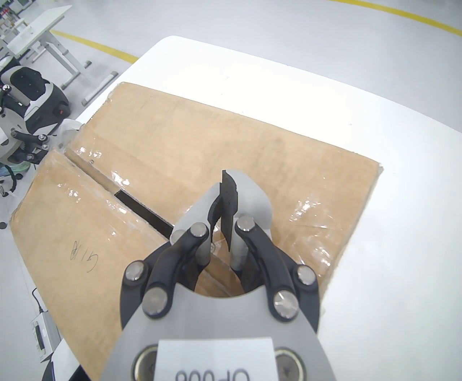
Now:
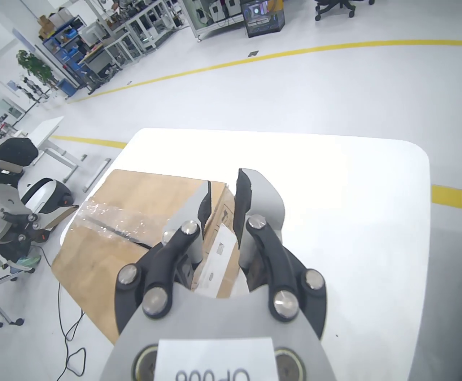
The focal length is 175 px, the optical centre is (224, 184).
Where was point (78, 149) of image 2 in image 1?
[83, 53]
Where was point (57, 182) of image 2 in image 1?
[54, 87]
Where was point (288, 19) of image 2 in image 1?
out of view
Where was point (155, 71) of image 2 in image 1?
out of view
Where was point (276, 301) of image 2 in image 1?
on the gripper
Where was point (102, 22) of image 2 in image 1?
out of view
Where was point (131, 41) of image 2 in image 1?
out of view
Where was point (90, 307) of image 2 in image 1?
[68, 318]
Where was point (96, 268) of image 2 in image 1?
[82, 249]
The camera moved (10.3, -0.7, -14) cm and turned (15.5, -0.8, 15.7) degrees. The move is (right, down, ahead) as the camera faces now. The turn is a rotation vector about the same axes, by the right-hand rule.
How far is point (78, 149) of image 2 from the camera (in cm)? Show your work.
Same point in image 1: (83, 53)
Lens distortion: too large to triangulate
Estimated depth ≈ 266.0 cm
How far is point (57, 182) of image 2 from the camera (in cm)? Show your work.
Same point in image 1: (54, 87)
Lens distortion: too large to triangulate
Estimated depth ≈ 183.2 cm
